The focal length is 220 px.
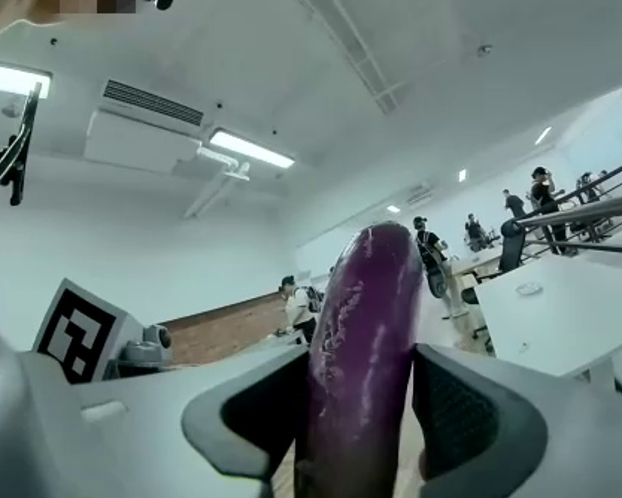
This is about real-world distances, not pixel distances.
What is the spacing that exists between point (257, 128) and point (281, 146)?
1.491 feet

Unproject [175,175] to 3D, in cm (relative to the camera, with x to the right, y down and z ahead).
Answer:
(-193.9, -99.4, 297.6)

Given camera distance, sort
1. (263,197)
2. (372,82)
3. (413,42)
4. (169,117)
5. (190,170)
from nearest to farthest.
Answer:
(169,117) → (413,42) → (372,82) → (190,170) → (263,197)

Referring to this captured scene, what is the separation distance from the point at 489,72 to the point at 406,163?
198.4 cm

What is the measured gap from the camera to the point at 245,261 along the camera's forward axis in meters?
3.745

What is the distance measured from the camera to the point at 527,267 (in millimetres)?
1035

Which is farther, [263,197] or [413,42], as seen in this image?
[263,197]

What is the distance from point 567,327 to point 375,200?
10.774 feet

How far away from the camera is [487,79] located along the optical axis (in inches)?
83.93

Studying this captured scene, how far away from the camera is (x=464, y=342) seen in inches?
79.44

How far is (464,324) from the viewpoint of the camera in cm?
242.8

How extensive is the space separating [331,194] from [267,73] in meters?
2.220

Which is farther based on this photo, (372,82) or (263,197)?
(263,197)

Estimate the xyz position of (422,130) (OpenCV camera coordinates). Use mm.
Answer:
(1644, -1843, 2879)

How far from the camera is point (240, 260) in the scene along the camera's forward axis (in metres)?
3.705

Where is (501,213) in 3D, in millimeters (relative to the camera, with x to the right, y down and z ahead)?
(5984, -1099, 5424)

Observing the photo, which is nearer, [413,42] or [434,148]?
[413,42]

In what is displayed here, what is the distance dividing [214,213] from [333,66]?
272.3cm

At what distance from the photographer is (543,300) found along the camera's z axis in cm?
59.5

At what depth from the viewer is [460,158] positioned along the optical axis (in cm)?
266.8

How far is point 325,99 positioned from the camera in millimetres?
2656

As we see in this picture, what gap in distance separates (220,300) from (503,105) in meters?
5.054

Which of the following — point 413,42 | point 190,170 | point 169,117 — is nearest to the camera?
point 169,117
